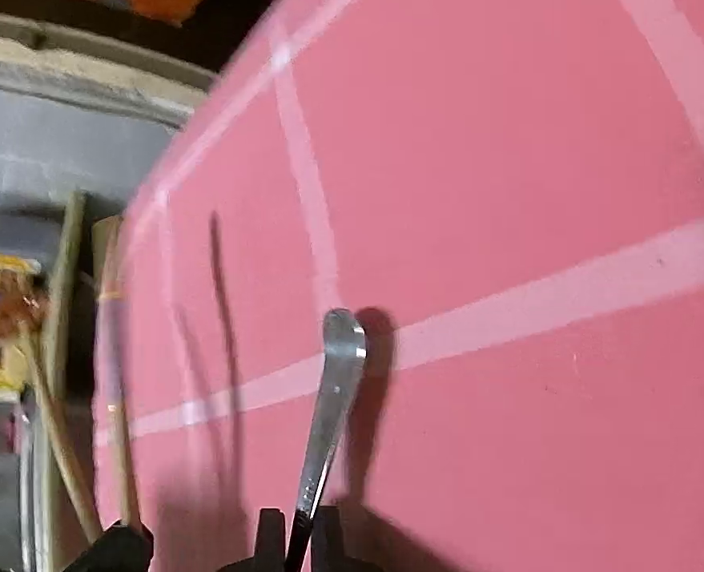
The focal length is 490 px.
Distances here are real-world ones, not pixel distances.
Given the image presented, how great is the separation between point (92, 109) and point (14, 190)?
0.675ft

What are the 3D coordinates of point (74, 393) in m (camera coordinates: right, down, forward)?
(-0.426, 0.151, 0.656)

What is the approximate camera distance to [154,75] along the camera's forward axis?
1.869ft

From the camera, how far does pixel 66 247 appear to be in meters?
0.627

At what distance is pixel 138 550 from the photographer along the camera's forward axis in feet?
0.350

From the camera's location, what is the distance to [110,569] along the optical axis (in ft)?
0.327

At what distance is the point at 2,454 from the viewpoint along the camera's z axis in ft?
2.682

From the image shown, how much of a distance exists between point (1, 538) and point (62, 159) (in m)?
0.781

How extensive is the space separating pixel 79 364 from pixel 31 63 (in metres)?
0.468

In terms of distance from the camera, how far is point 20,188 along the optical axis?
63.8 centimetres

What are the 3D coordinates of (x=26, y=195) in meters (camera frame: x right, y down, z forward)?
(-0.504, -0.173, 0.656)

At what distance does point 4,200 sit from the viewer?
64.5 cm

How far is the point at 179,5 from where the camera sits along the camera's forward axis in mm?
1100

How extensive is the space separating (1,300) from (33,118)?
0.298 metres

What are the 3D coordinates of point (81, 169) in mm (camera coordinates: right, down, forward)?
(-394, -196, 651)

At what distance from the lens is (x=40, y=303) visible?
667mm

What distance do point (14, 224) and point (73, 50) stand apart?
11.58 inches
